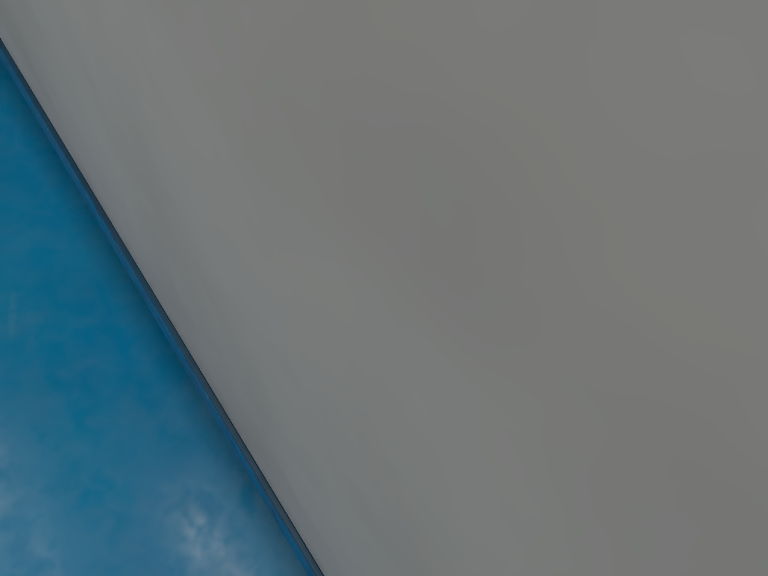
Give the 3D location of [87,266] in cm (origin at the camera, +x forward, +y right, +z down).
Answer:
(87.4, -45.9, -3.3)

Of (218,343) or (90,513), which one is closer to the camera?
(218,343)

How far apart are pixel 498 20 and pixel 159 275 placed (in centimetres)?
57.1

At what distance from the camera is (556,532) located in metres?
0.130

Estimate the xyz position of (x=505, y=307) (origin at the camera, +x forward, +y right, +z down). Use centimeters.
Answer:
(10.5, 2.3, 0.4)

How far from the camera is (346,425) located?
24.2cm

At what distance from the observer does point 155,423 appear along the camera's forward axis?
789mm

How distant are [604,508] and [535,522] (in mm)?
31

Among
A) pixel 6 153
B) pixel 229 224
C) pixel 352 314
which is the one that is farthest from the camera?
pixel 6 153

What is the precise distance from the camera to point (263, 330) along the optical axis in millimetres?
291

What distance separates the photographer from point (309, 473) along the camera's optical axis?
385 mm

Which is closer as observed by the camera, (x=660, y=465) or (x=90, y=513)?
(x=660, y=465)

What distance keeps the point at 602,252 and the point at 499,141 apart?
0.023 meters

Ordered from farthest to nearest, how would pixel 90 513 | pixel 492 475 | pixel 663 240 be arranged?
pixel 90 513
pixel 492 475
pixel 663 240

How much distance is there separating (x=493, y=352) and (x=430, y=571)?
16.5 cm

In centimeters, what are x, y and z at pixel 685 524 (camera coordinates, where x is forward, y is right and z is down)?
(9.2, 4.9, 3.9)

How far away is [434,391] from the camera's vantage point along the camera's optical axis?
15.0cm

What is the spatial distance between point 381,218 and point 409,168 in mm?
21

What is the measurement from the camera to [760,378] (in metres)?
0.068

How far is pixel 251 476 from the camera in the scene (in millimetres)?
738

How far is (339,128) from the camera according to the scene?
0.411ft

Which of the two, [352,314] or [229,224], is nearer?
[352,314]

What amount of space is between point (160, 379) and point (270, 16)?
77.6 centimetres
